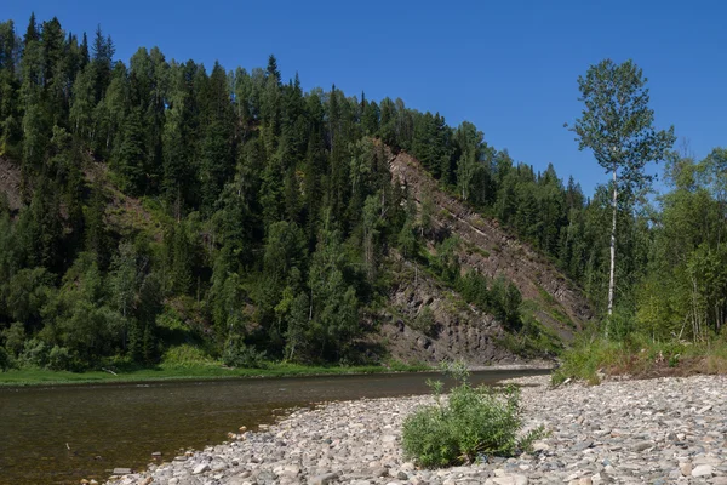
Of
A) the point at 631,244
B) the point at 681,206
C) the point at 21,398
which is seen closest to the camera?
the point at 21,398

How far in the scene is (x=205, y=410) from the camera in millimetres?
30625

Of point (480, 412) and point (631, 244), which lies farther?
point (631, 244)

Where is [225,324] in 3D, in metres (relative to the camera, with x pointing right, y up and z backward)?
(-18.70, -11.12, -78.94)

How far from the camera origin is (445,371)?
1348cm

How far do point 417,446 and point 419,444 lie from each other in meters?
0.07

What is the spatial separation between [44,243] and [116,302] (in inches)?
689

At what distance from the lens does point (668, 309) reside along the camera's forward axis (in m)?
37.9

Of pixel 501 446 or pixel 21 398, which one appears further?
pixel 21 398

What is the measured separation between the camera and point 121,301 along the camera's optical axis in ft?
228

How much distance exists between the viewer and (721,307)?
35.5 metres

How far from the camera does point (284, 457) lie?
15.4 meters

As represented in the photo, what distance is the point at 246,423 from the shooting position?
25.3 metres

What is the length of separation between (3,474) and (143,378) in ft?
154

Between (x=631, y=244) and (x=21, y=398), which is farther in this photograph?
(x=631, y=244)

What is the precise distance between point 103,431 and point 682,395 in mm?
20969

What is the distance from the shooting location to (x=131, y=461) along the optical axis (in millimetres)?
17203

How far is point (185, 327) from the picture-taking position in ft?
253

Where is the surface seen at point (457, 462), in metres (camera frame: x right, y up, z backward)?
(1.77, -4.15, -10.95)

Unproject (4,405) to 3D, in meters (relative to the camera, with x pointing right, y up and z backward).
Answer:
(-20.44, -9.27, -33.03)

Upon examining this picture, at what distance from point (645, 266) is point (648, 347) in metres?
46.9

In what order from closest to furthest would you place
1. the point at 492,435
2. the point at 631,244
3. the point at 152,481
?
the point at 492,435 < the point at 152,481 < the point at 631,244

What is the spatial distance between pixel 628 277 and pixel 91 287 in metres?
58.3
